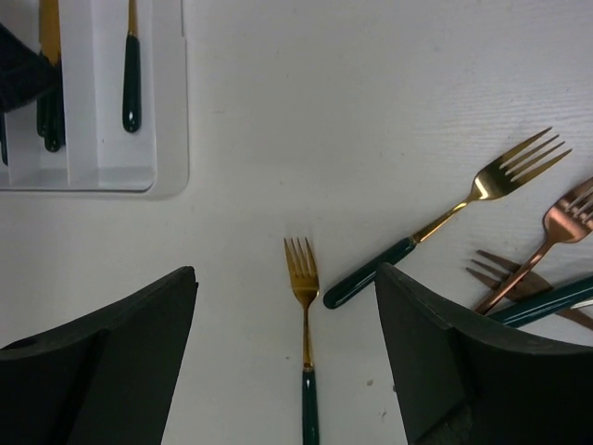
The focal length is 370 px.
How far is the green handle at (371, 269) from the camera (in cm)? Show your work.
True size ≈ 8.3 cm
Edge pixels: (325, 304), (412, 239)
Size in the image = √((412 - 325)² + (304 - 239)²) = 109 px
Depth = focal length · true size / size in the image = 370 · 8.3 / 109 = 28.2 cm
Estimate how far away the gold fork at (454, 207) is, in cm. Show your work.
True size ≈ 17.3 cm
Edge pixels: (328, 291), (540, 151)
Size in the image = √((540 - 328)² + (291 - 151)²) = 254 px
Depth = focal length · true size / size in the image = 370 · 17.3 / 254 = 25.2 cm
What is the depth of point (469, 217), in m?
0.25
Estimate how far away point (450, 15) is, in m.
0.24
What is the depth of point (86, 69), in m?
0.34
